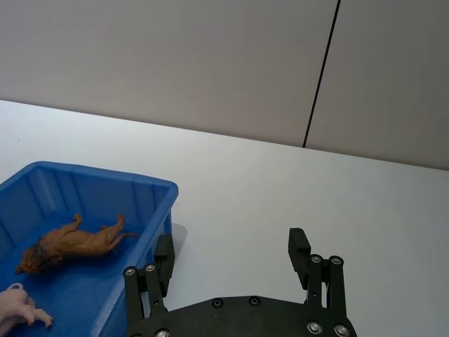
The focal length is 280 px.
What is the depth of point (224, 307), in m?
0.111
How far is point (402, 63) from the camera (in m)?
0.409
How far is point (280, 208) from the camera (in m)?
0.379
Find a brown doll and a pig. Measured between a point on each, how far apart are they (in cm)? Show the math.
Brown doll: at (64, 243), depth: about 27.4 cm
Pig: at (17, 308), depth: about 22.3 cm
Gap across the image: about 4.0 cm
Depth gap = 27.4 - 22.3 = 5.1 cm
Distance = sqrt(gap across the image^2 + depth gap^2) = sqrt(4.0^2 + 5.1^2) = 6.5 cm
